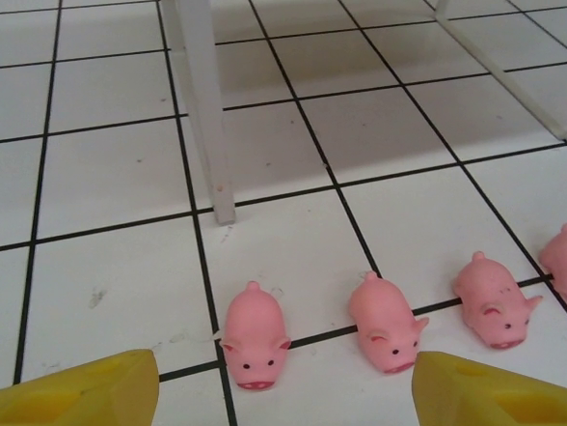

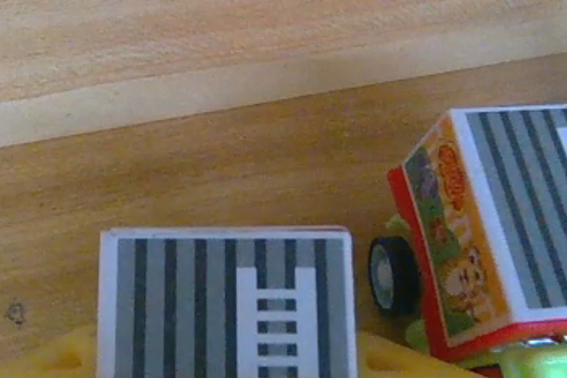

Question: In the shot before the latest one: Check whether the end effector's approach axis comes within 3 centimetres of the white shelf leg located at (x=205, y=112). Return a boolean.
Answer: False

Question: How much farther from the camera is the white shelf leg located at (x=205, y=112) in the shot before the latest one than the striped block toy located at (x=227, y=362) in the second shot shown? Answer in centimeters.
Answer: 11.2

